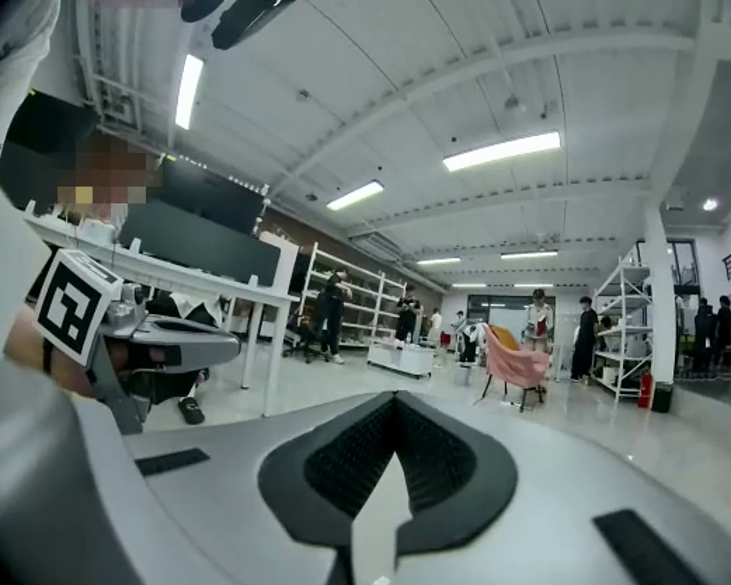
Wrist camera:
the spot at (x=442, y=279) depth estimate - 16.8 feet
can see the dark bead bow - no
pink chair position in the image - (x=518, y=361)
